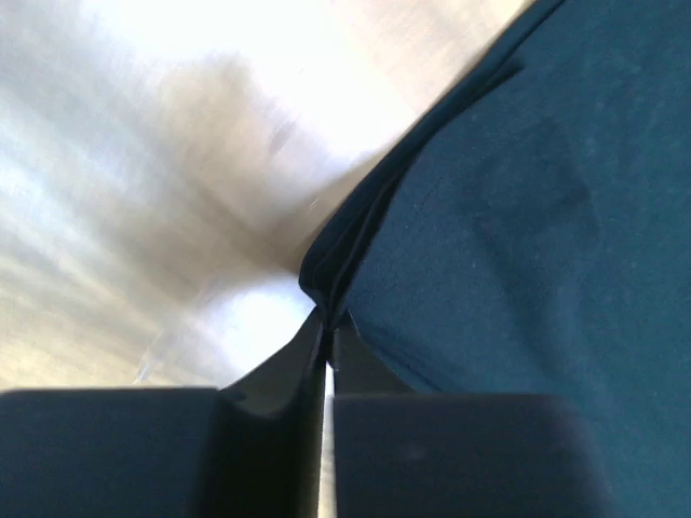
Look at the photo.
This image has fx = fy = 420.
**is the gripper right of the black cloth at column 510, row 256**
nope

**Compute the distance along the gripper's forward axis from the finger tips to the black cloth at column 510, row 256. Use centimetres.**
The black cloth at column 510, row 256: 4.1 cm.

